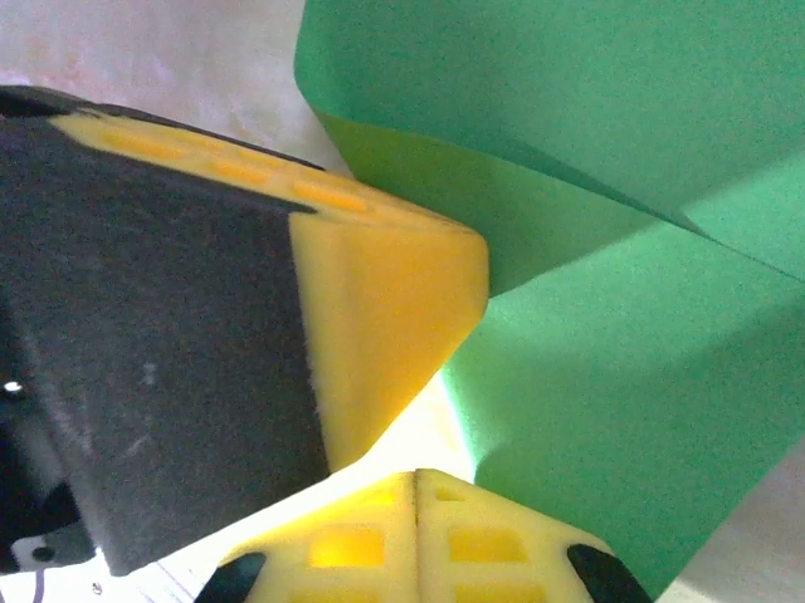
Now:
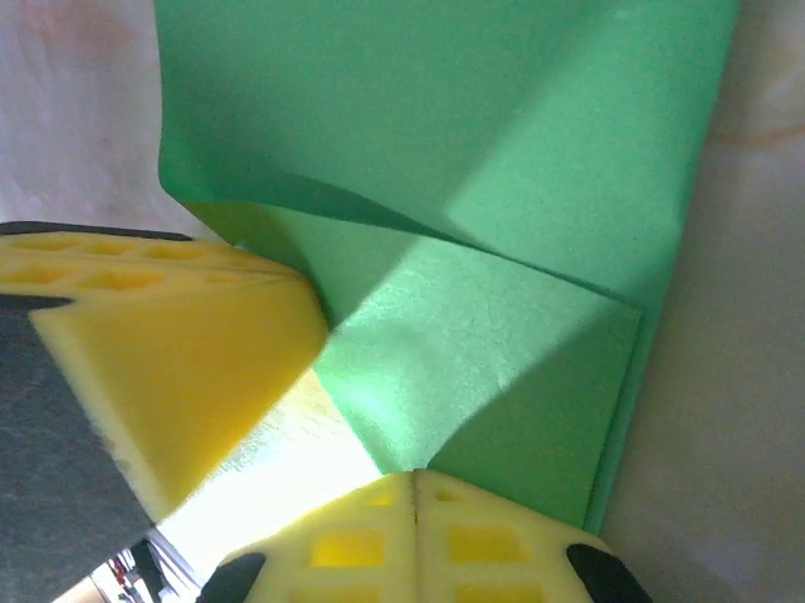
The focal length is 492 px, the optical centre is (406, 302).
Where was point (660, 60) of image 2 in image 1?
out of view
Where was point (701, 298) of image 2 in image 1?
out of view
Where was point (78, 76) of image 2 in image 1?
out of view
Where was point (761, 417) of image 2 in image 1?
out of view
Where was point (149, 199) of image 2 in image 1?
[228, 102]
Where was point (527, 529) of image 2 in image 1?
on the gripper
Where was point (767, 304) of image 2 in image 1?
out of view
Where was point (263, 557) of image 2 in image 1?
on the gripper
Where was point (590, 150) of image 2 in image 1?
out of view
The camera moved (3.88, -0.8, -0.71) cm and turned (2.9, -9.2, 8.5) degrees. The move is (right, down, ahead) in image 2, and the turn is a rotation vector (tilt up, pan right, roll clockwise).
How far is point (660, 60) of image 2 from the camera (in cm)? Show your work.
Match in image 1: out of view, so can't triangulate
Depth by eye ≈ 4.5 cm
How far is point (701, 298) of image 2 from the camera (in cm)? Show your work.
Match in image 1: out of view, so can't triangulate
Depth by eye ≈ 5.0 cm
